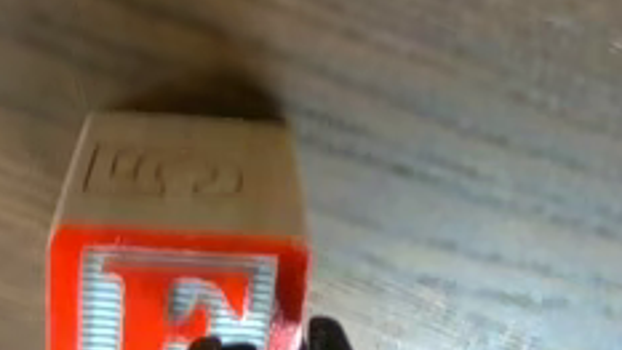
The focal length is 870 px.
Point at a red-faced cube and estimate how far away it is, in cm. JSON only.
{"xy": [180, 233], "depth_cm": 10.2}
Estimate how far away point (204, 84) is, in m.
0.125
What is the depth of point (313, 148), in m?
0.129
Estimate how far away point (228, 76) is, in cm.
12.4
